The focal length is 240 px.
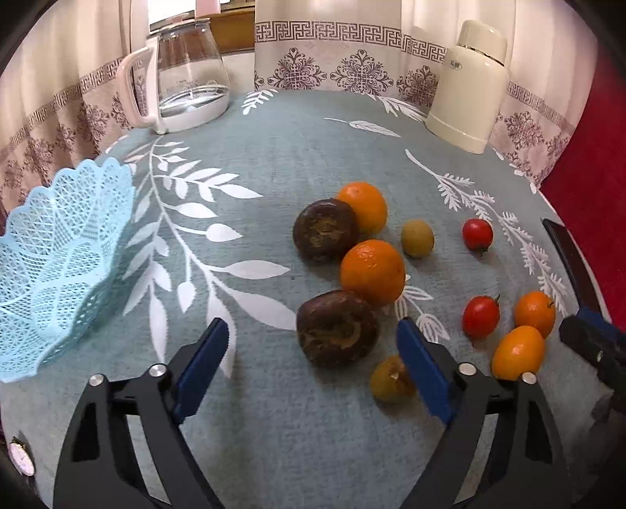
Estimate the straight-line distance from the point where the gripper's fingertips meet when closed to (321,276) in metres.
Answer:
0.034

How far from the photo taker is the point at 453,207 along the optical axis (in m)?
0.209

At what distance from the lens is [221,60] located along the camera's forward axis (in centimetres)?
40.9

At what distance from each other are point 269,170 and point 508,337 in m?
0.244

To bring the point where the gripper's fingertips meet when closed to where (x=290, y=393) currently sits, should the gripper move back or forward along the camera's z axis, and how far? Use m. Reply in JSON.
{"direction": "back", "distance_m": 0.022}

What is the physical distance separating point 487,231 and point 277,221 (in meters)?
0.176

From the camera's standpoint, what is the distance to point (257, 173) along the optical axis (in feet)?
0.727

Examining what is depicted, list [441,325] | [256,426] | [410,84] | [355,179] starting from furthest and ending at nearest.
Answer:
[410,84]
[355,179]
[441,325]
[256,426]

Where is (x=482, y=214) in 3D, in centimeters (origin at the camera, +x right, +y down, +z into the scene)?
(18.3, -4.4, 20.6)

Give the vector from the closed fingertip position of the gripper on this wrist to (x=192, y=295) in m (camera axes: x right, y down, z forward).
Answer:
(-0.075, -0.010, 0.009)

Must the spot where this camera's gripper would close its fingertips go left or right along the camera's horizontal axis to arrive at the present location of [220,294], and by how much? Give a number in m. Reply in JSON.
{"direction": "left", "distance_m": 0.056}

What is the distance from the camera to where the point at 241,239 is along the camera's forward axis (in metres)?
0.171

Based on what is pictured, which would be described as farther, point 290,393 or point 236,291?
point 236,291

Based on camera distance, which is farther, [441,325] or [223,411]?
[441,325]

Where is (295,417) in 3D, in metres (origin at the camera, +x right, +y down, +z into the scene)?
(-0.008, 0.080, 0.100)

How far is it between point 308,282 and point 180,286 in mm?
86

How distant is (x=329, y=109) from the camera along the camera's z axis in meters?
0.343

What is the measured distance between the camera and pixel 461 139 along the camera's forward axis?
0.312 m

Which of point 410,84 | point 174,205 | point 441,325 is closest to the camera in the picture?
point 441,325

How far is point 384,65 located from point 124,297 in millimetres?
618

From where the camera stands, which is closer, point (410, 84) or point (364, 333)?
point (364, 333)

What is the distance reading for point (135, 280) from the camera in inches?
5.61

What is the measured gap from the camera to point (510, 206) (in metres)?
0.229

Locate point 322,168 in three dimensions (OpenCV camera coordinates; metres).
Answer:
(0.012, -0.088, 0.231)

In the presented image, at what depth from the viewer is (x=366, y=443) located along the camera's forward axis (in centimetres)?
9.1

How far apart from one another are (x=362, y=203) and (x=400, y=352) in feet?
0.331

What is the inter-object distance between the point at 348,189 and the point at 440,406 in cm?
14.7
